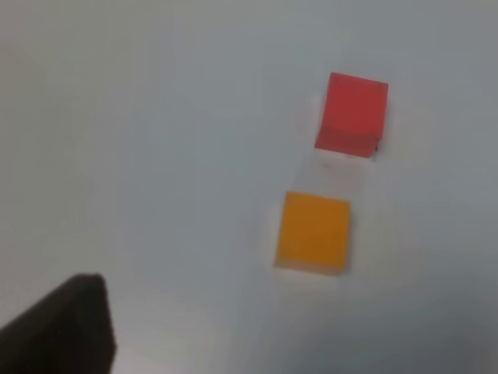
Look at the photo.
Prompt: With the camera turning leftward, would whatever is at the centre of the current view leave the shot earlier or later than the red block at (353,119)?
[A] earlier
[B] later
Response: [B]

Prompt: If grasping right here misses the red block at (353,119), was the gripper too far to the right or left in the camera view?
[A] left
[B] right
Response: [A]

